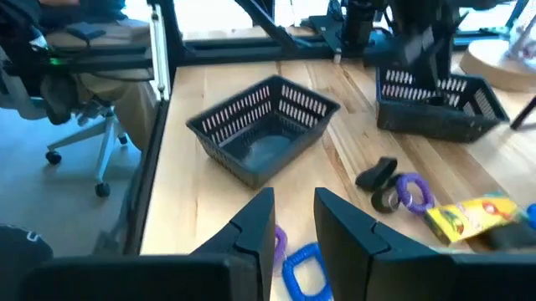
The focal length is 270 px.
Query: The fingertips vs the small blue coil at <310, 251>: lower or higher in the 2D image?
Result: higher
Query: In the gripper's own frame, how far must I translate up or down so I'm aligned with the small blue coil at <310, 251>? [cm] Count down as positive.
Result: 12.0
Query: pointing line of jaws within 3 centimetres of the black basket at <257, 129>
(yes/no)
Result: no
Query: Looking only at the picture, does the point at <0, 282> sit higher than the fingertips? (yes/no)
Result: no
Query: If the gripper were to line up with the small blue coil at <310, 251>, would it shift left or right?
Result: right
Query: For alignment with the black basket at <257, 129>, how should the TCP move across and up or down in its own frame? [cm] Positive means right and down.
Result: (-3.4, 5.1)
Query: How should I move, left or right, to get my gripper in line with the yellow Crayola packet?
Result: right
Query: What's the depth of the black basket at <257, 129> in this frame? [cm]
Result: 38.2
